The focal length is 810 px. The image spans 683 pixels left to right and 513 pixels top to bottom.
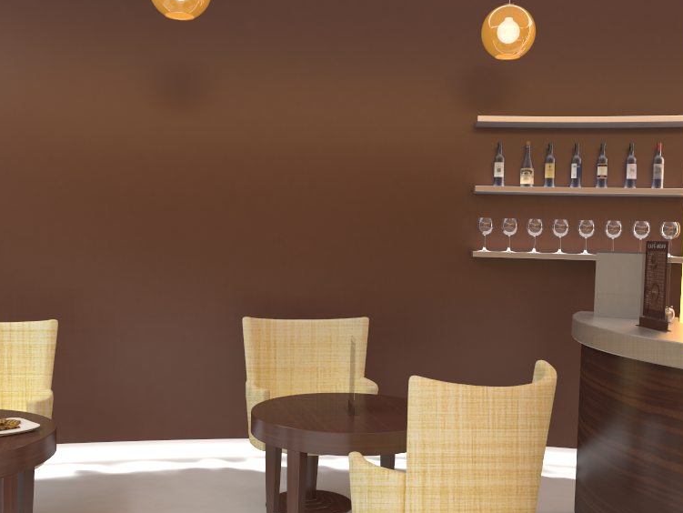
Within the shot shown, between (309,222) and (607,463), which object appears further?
(309,222)

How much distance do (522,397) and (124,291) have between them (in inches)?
130

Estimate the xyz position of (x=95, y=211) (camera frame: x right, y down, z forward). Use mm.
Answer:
(-1573, -286, 5201)

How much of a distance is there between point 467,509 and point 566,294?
2984mm

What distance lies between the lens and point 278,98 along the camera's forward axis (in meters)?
5.40

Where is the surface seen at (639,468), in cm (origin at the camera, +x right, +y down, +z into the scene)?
(124, 88, 329)

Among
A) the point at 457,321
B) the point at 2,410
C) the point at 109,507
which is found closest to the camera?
the point at 2,410

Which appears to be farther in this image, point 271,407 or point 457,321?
point 457,321

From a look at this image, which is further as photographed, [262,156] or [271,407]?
[262,156]

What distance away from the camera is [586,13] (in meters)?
5.31

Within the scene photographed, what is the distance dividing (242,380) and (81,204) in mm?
1545

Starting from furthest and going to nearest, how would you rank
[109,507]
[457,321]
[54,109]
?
1. [457,321]
2. [54,109]
3. [109,507]

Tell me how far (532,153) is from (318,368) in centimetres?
206

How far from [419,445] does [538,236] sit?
305cm

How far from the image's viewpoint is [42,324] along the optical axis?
4089 mm

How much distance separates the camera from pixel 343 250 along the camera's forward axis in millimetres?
5461

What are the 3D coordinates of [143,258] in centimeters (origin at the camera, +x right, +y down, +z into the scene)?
(-129, 2, 528)

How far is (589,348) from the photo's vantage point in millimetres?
3808

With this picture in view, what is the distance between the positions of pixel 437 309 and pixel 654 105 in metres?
1.93

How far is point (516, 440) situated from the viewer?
2.67m

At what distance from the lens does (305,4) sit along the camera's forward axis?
5407mm

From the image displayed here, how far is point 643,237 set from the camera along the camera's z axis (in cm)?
509

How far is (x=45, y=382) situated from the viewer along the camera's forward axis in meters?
4.03
